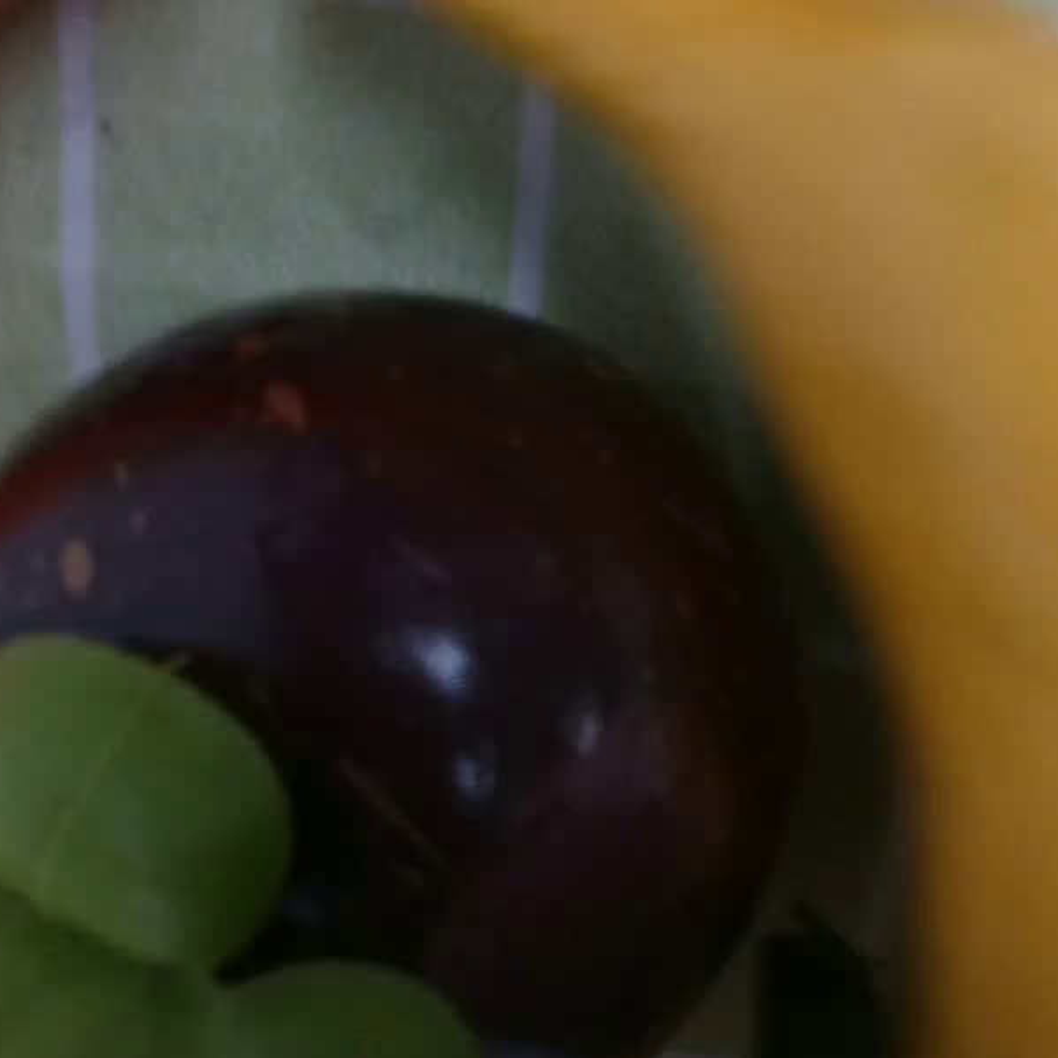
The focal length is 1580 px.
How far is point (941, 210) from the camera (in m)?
0.09
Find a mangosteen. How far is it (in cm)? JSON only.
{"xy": [394, 649], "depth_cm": 8.9}
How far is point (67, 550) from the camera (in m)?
0.09
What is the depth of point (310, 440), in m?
0.09
